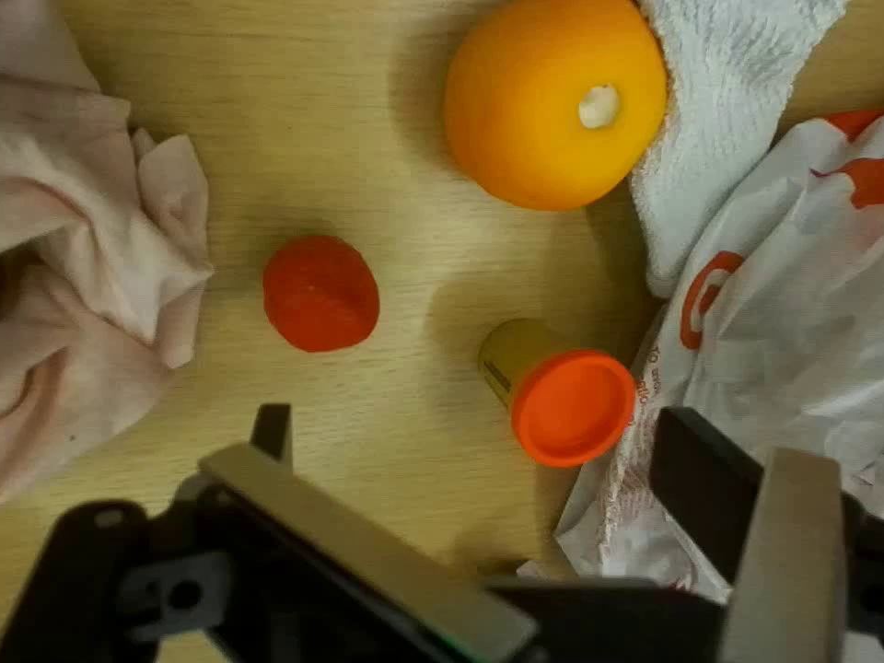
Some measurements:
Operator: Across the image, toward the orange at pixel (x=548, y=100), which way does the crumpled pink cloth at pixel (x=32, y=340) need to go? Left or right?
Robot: right
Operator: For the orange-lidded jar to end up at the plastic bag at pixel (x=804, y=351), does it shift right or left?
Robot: right
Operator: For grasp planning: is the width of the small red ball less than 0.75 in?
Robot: no
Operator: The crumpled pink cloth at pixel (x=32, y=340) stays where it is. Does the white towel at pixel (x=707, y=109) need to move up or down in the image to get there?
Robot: down
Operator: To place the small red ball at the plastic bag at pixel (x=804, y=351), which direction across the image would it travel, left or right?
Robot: right
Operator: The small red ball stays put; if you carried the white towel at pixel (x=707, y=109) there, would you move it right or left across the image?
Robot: left
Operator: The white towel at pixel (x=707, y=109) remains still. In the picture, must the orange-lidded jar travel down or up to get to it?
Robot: up
